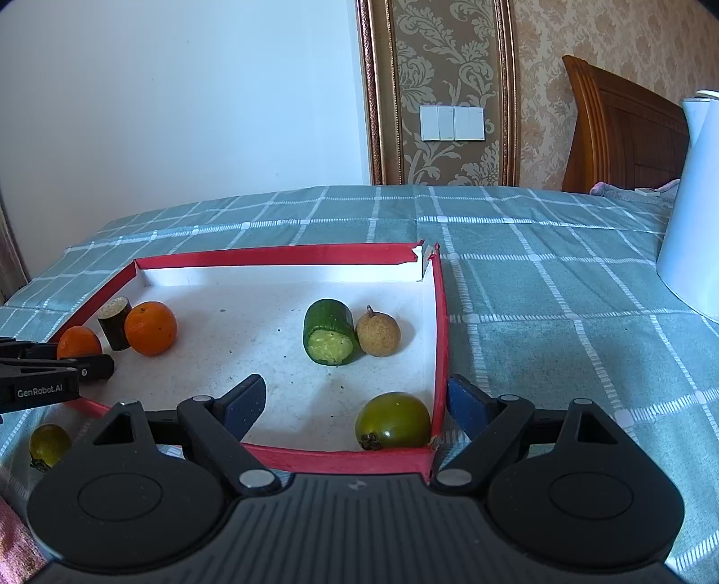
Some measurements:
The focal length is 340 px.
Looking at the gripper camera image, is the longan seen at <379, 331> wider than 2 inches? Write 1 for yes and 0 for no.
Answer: 0
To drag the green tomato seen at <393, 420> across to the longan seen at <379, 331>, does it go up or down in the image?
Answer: up
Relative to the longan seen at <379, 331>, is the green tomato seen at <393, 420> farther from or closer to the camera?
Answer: closer
